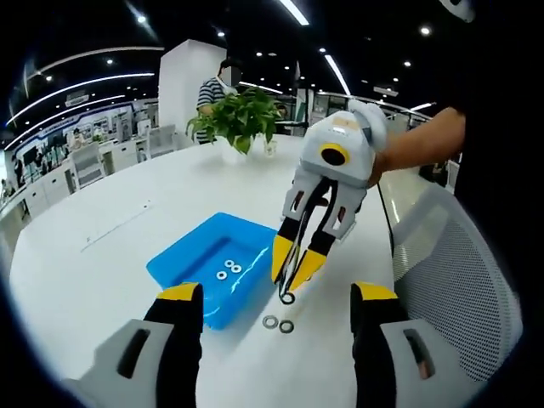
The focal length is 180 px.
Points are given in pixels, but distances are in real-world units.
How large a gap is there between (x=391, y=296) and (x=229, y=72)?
1.776 metres

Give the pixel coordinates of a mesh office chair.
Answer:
(459,271)

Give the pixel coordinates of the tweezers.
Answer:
[291,269]

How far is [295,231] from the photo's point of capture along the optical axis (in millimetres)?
180

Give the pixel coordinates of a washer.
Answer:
(287, 299)

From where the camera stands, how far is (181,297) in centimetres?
8.2

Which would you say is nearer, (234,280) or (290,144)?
(234,280)

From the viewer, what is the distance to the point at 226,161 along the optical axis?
782mm

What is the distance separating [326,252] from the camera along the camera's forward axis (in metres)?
0.165

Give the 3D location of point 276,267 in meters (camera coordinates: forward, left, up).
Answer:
(0.173, -0.001, -0.063)

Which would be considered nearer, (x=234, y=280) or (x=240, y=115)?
(x=234, y=280)

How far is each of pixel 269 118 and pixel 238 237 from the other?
0.514 m

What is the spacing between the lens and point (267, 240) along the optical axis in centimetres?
27.8

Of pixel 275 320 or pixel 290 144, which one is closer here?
pixel 275 320

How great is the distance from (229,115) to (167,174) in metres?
0.346

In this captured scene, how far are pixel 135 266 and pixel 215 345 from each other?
0.200 meters

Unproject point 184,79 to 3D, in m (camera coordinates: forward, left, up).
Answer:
(2.247, 1.591, 2.175)

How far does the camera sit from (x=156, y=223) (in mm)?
347

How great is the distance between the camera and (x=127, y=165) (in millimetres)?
1789

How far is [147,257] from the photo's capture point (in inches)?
10.03
